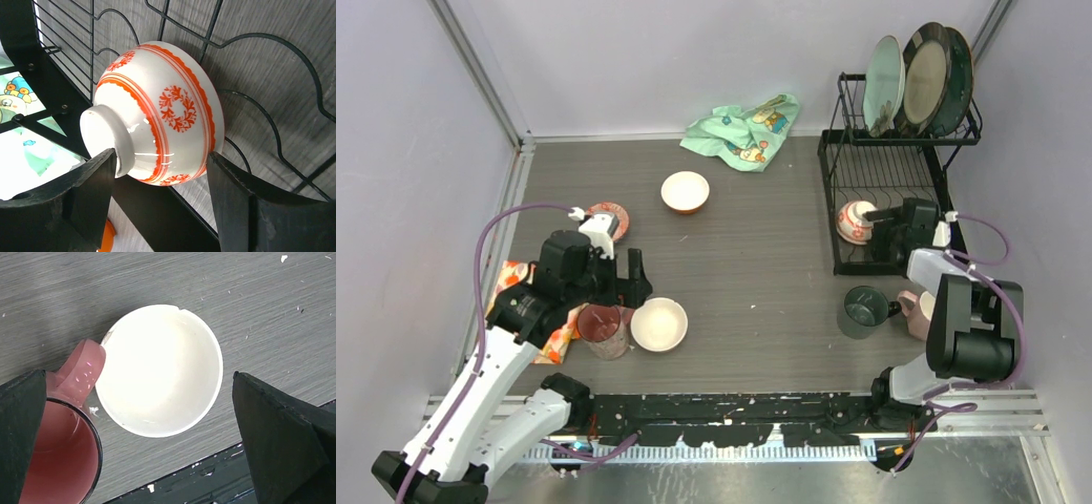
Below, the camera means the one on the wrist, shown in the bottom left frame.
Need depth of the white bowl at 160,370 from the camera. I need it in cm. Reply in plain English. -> That's 32.4 centimeters.
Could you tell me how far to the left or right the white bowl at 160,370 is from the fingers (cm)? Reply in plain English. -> It comes to 1.9 centimeters to the right.
